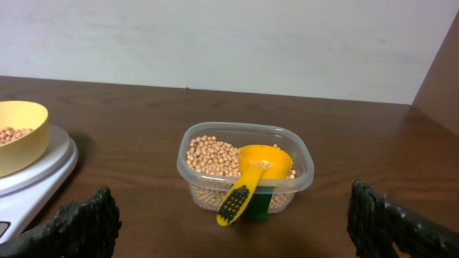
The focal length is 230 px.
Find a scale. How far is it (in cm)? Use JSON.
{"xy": [29, 186], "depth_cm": 26.6}
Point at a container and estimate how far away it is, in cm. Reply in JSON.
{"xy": [242, 135], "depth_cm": 33.0}
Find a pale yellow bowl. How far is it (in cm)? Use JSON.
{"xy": [23, 114], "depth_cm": 30.8}
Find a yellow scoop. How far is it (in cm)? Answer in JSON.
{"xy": [259, 156], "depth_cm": 31.1}
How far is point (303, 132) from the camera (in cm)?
47.1
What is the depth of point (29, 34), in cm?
52.7
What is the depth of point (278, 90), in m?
0.62
